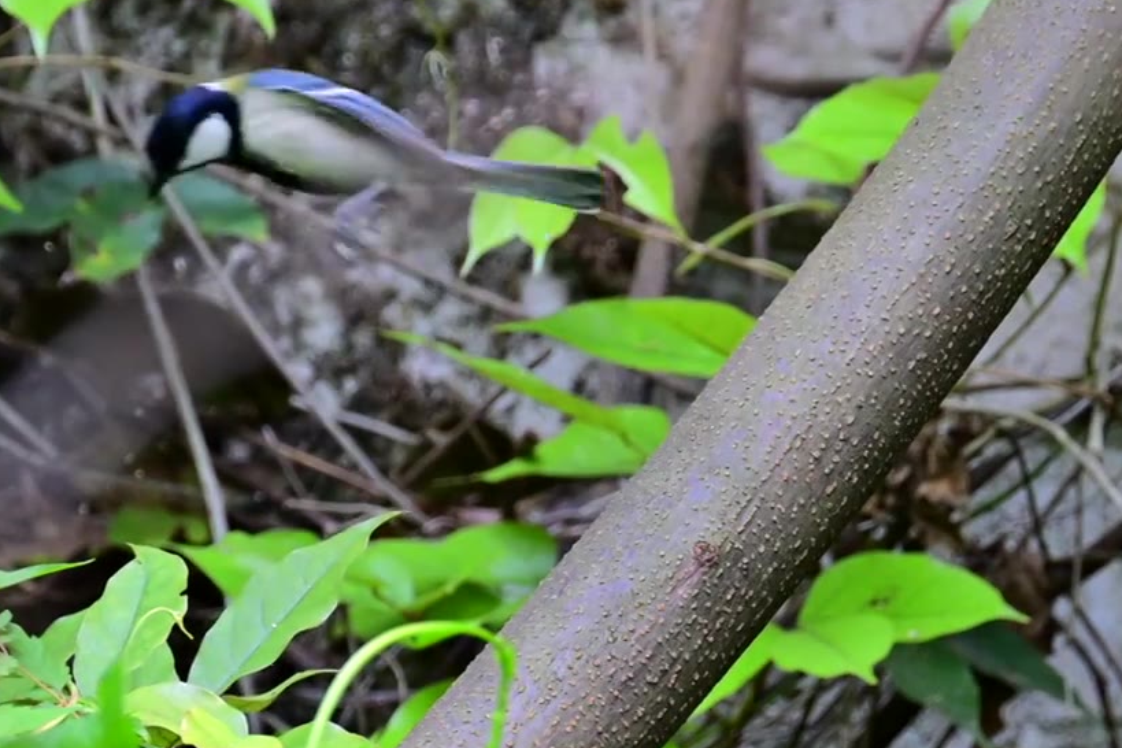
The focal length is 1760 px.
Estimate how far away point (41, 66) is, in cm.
76.5
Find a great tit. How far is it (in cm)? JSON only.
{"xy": [337, 143], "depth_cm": 51.4}
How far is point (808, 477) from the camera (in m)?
0.382
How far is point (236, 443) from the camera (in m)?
0.754
